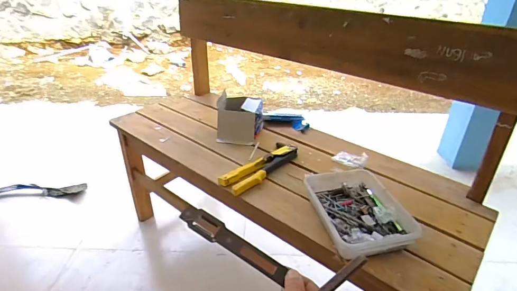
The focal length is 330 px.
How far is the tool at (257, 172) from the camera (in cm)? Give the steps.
Opposite edges: (224, 186), (293, 145)
True span across the view: about 21.1 cm
Span in pixels = sqrt((293 - 224)^2 + (186 - 145)^2) = 80 px
Distance = focal length * true span / span in pixels = 330 * 21.1 / 80 = 87.0 cm
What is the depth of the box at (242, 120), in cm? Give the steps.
Opposite edges: (225, 90), (225, 143)
True span across the view: about 16.4 cm
Span in pixels = 143 - 90 = 53 px
Distance = focal length * true span / span in pixels = 330 * 16.4 / 53 = 102.1 cm
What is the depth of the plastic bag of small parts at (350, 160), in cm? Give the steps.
Opposite edges: (331, 158), (368, 160)
True span across the view: about 10.0 cm
Span in pixels = sqrt((368 - 331)^2 + (160 - 158)^2) = 37 px
Distance = focal length * true span / span in pixels = 330 * 10.0 / 37 = 89.2 cm
